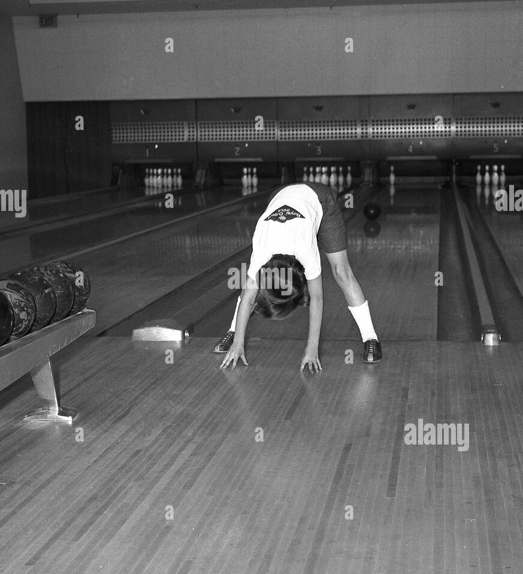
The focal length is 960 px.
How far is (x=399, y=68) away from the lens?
13.5 meters

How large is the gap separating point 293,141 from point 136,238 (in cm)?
594

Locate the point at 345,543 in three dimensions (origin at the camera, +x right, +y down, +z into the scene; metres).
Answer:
(0.21, 0.64, 2.40)

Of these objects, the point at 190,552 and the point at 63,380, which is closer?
the point at 190,552

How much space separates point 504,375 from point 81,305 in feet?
5.87

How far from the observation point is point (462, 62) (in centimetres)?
1328

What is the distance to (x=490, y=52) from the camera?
13145 millimetres

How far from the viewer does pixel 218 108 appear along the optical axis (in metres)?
14.5

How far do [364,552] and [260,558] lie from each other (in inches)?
10.0

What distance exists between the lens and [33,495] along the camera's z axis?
9.01ft

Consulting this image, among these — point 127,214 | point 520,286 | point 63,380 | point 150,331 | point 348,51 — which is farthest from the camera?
point 348,51

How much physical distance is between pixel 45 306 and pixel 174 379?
2.50 ft

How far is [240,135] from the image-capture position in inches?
573

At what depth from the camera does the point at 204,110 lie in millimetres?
14512

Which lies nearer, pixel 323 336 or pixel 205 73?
pixel 323 336

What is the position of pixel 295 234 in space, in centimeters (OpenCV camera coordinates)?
(14, -22, 396)

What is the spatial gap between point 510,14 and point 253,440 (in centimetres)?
1095

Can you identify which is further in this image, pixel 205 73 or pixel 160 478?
pixel 205 73

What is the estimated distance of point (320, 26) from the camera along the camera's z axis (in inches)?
524

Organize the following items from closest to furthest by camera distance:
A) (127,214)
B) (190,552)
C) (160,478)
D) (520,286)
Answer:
(190,552) < (160,478) < (520,286) < (127,214)

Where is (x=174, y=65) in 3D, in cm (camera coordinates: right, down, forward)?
(-126, -319, 1391)

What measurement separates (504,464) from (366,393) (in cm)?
93

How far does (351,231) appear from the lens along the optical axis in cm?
928
